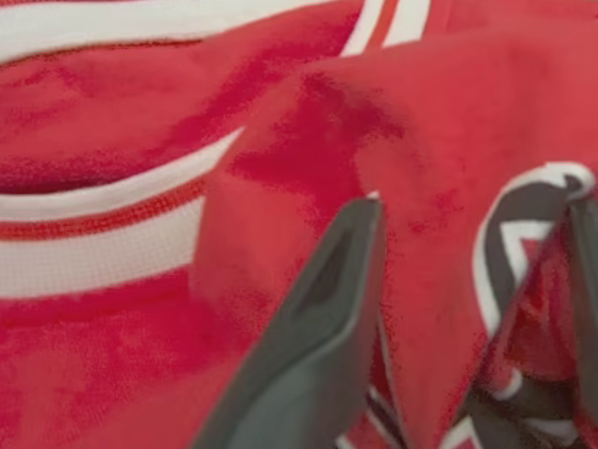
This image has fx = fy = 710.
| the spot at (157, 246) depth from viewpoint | 14 centimetres |
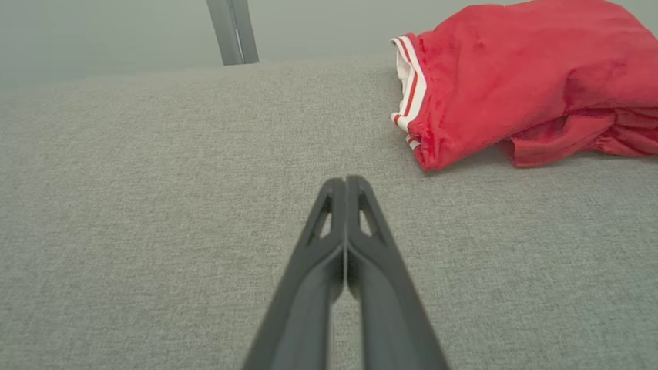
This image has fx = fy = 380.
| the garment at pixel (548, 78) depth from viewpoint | 24 centimetres |
